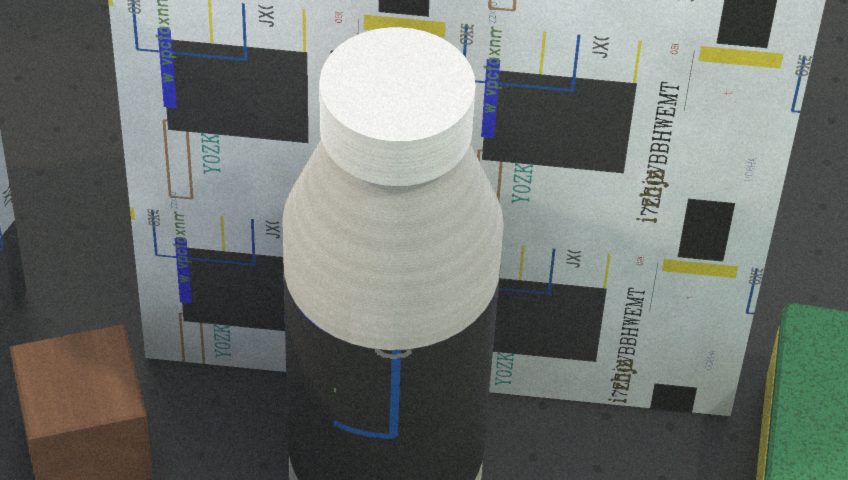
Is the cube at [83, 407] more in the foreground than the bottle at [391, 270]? no
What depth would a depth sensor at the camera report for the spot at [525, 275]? approx. 0.534 meters
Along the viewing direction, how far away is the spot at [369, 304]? approx. 0.467 meters
